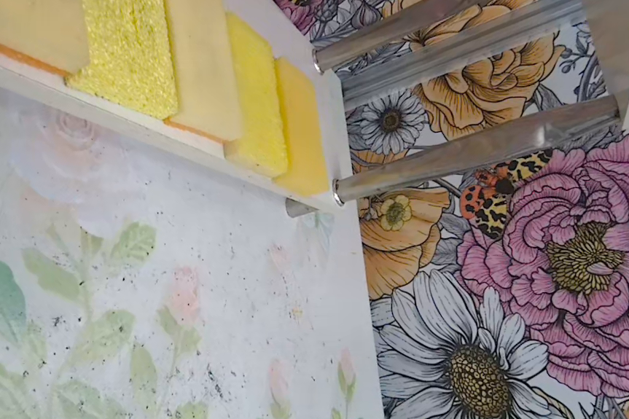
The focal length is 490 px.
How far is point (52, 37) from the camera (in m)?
0.234
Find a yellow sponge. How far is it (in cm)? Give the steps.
Location: (261, 147)
Endpoints: (256, 33), (256, 172)
Span in the image = 172 − 33 = 139 px
Physical span ≈ 11.7 cm
Depth = focal length × physical span ÷ span in the image = 490 × 11.7 ÷ 139 = 41.2 cm
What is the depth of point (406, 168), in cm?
51.9
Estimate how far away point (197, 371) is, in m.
0.401
